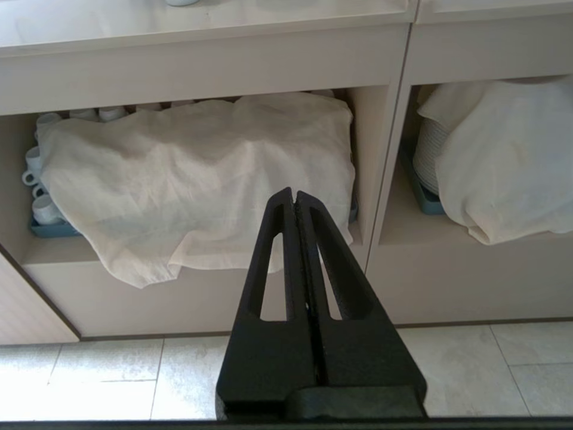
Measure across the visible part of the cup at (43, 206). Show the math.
Real size ≈ 7.4 cm
Endpoints: (38, 196), (52, 224)
Size in pixels = √((52 − 38)² + (224 − 196)²) = 31 px
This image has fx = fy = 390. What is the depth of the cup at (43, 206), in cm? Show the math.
Depth = focal length × real size / size in pixels = 390 × 7.4 / 31 = 93.1 cm
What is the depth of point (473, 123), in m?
0.744
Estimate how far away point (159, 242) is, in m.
0.901
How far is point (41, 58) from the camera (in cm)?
54.4
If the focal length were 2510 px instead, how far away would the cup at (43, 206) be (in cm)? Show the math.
Depth = focal length × real size / size in pixels = 2510 × 7.4 / 31 = 599.2 cm
